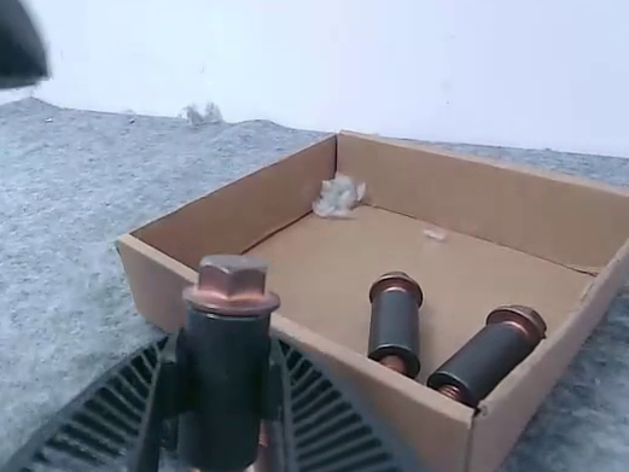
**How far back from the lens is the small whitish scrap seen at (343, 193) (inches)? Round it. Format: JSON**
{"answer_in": 12}

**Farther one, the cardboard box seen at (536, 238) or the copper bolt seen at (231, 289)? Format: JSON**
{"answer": "cardboard box"}

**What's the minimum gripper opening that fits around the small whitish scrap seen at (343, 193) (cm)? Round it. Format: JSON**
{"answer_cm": 2}

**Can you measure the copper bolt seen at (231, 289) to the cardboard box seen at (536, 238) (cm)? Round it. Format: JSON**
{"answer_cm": 19}

